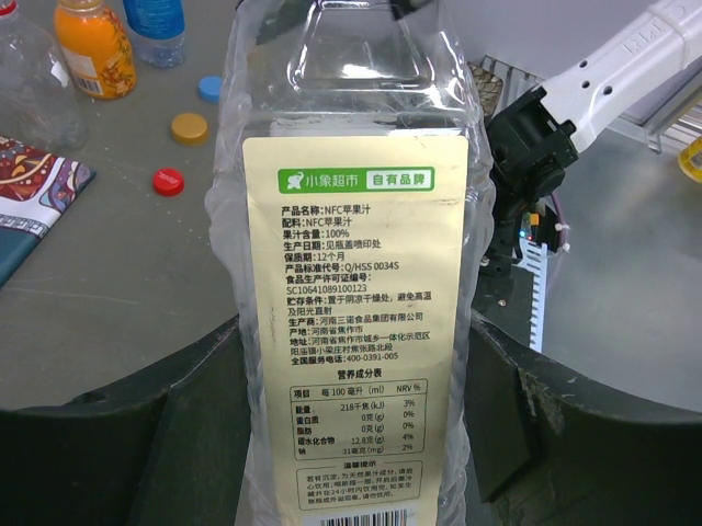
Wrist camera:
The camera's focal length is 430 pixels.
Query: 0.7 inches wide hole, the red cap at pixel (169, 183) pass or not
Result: no
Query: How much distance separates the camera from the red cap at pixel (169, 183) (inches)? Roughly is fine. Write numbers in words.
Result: seventeen inches
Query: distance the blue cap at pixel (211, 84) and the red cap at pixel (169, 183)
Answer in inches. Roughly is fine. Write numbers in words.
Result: six inches
